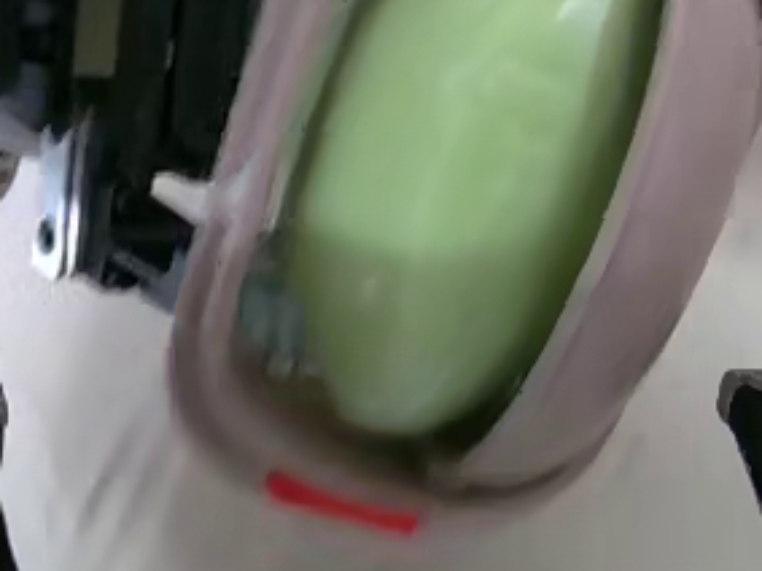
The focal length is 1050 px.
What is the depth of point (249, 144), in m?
0.099
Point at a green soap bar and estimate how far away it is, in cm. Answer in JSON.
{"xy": [480, 106], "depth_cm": 8.8}
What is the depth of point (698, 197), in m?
0.089
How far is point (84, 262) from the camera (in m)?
0.177
